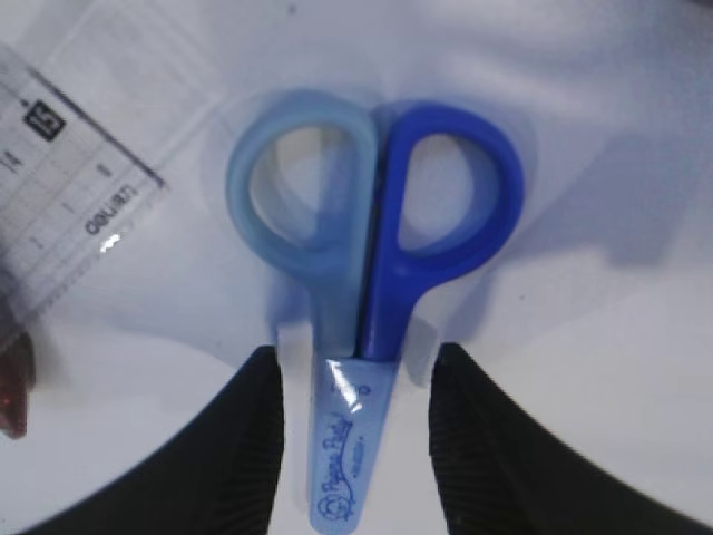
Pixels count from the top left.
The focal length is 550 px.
[request] is the scissors seen at (363,311) further away than 6 cm from cam
Answer yes or no.
[reply] yes
[request] Which is nearer to the camera, would you say: the ruler seen at (66,178) or the spot at pixel (82,331)?
[reply] the ruler seen at (66,178)
[request] What's the camera's distance to the spot at pixel (464,443), in cm?
[reply] 9.2 cm
